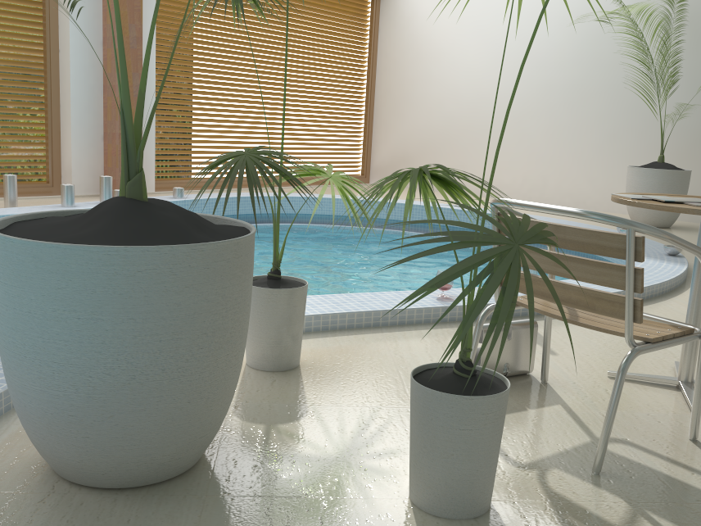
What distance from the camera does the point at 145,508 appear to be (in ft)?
5.71

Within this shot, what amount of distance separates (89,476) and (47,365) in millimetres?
325

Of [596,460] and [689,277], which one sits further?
[689,277]

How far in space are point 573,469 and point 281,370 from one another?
44.7 inches

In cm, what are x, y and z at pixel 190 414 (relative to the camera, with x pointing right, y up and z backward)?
(-39, -37, -177)

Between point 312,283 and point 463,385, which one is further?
point 312,283

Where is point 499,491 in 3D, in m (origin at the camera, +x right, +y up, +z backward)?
(0.39, -0.60, -1.93)

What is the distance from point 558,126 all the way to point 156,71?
5.26m

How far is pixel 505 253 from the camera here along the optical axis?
142 cm

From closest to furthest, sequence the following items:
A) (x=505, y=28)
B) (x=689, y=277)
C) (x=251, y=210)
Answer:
(x=689, y=277), (x=251, y=210), (x=505, y=28)

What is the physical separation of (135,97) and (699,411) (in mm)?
6895

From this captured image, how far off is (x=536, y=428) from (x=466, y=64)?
29.4ft

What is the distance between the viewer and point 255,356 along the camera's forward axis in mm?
2743

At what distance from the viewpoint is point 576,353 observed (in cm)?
320

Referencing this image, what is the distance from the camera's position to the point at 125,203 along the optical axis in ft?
5.92

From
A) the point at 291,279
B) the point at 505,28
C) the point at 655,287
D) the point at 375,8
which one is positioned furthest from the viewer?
the point at 375,8

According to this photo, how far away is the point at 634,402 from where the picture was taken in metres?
2.64

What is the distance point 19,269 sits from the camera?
1613 millimetres

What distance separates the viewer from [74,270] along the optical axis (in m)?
1.57

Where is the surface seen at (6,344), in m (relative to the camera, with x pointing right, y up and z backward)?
(-0.81, -0.19, -1.70)

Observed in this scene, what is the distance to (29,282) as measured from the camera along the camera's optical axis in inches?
63.2

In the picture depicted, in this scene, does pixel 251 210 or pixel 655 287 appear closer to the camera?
pixel 655 287

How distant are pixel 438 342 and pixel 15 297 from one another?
199cm
